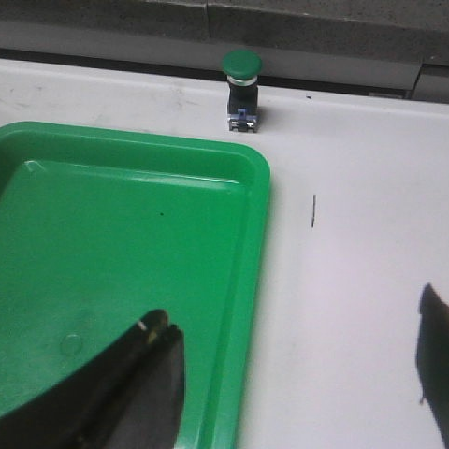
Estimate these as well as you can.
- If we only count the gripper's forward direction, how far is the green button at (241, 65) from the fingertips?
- 35.6 cm.
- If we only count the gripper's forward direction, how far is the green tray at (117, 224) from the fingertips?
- 27.8 cm.
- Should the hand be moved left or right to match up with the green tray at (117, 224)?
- Left.
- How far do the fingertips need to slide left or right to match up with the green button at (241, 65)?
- Left by 4.9 cm.
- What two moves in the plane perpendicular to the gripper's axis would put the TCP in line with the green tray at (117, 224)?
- Left by 15.5 cm, down by 8.1 cm.
